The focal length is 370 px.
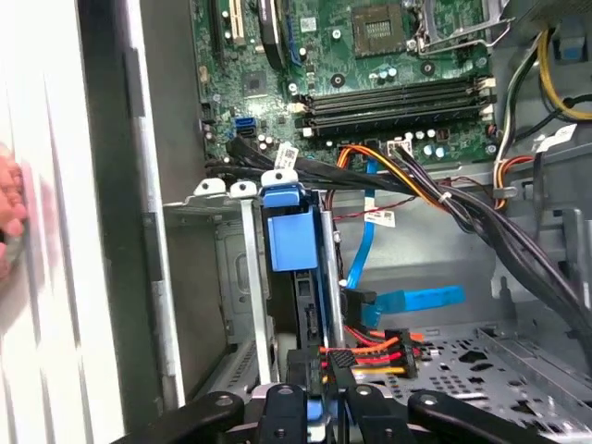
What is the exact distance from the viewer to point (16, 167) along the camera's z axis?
0.352m

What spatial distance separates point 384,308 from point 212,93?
231 mm

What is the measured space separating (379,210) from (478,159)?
0.362ft

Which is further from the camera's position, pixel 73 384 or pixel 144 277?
pixel 73 384

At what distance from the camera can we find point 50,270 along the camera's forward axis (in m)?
0.355

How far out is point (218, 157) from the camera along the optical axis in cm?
31.5

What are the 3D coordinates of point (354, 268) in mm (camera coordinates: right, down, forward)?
(43, 30, 261)

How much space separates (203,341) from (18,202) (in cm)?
24.0

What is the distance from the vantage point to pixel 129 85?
0.167 meters

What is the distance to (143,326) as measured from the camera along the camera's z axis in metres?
0.164

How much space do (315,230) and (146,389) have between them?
0.106 m

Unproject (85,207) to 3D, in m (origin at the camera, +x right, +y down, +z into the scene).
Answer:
(-0.200, -0.018, 0.350)

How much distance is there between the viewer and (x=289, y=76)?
0.313 metres

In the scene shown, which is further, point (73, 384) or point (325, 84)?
point (73, 384)

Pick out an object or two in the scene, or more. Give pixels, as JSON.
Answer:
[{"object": "blue wire", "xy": [412, 300]}, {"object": "power wire", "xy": [378, 349]}]

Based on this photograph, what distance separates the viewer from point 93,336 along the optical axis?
13.84 inches

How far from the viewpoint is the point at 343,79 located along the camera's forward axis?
30.9 centimetres

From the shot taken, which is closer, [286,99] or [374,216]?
[374,216]
